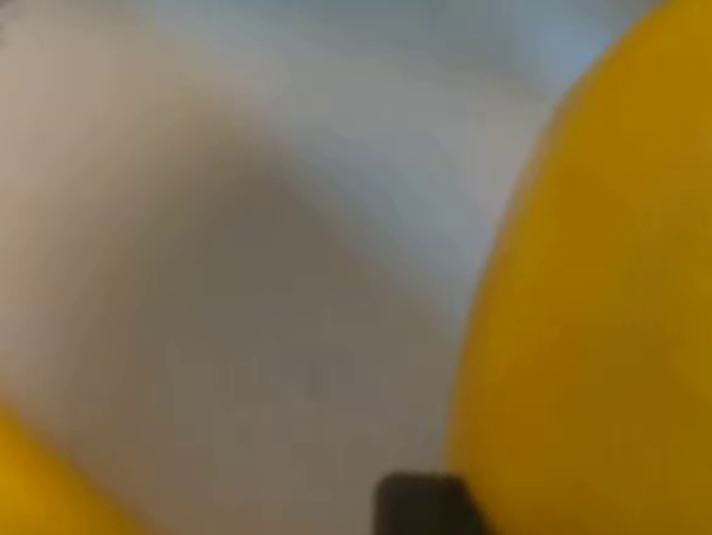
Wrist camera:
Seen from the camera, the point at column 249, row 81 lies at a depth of 16.2 centimetres.
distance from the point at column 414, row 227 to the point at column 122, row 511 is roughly 4.6 centimetres
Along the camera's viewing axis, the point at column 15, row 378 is 16.5 centimetres out.
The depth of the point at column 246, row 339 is 16.5 centimetres.
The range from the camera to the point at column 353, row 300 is 16.4 centimetres.
